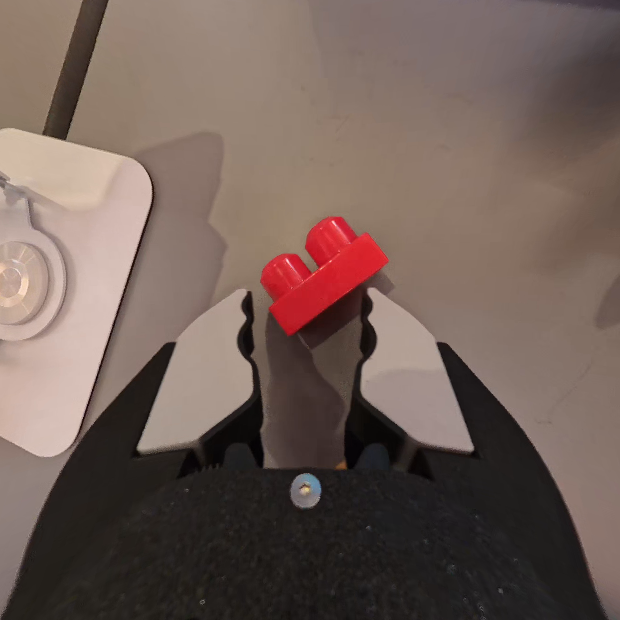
[request] Compute the depth of the glossy red two-stud block near x=324, y=276 in camera coordinates. [mm] Number only.
[reply] 130
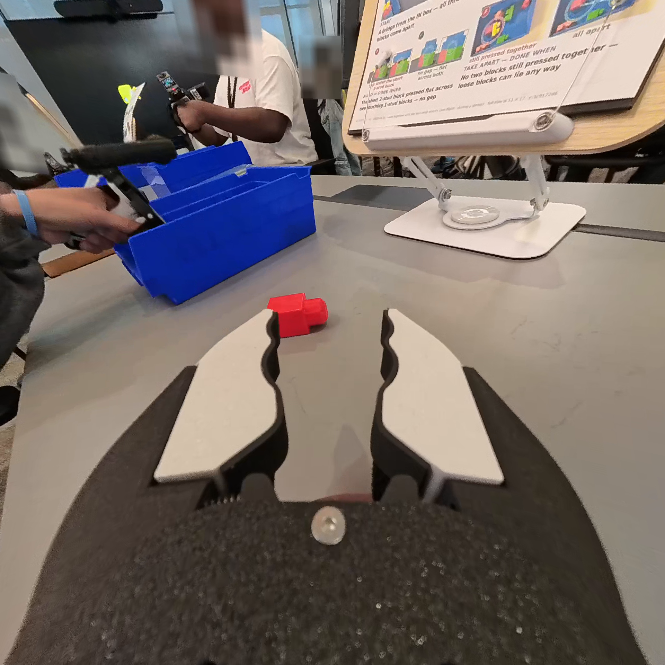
[request] Compute the depth of the white stand near x=486, y=223 in camera coordinates. [mm] Number only.
[reply] 379
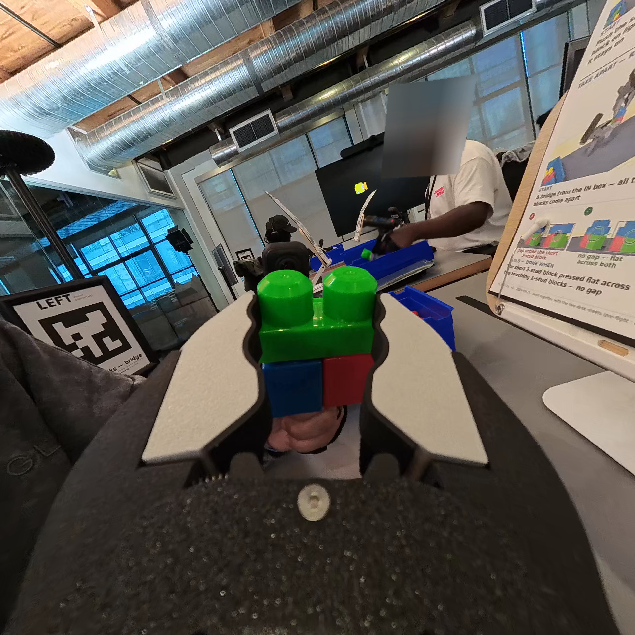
[request] Compute the depth of the framed black-and-white marker near x=80, y=330 in camera coordinates. [mm] Number only.
[reply] 677
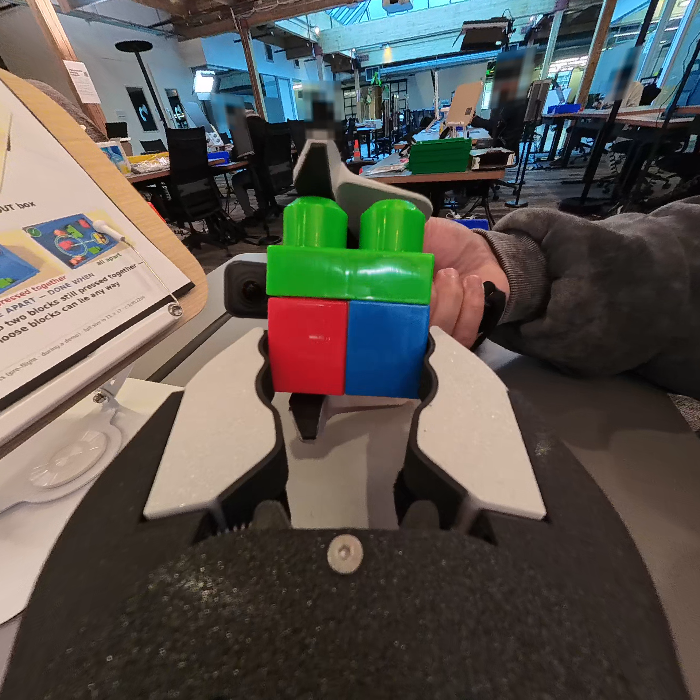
[request] Compute the depth of the tilted instruction board near x=76, y=265 in camera coordinates. [mm] Number only.
[reply] 228
